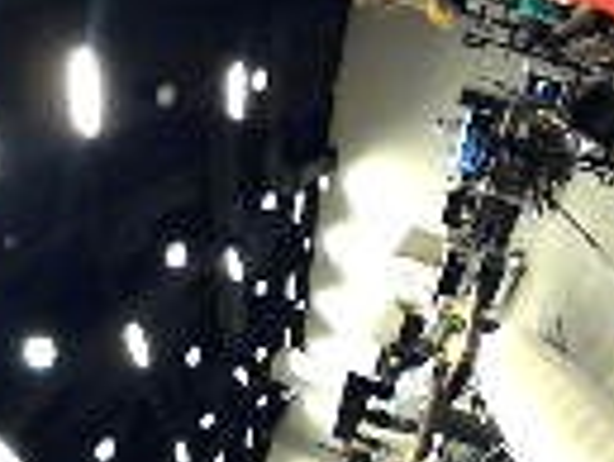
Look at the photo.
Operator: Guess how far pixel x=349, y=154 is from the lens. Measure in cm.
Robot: 616.6
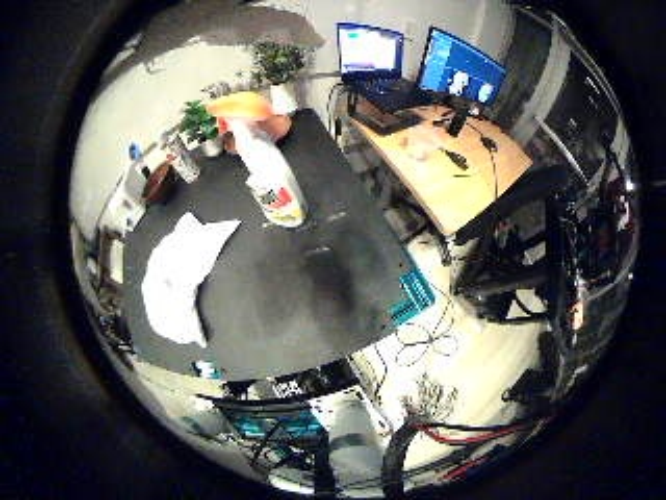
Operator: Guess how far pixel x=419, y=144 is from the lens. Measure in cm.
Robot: 45.4
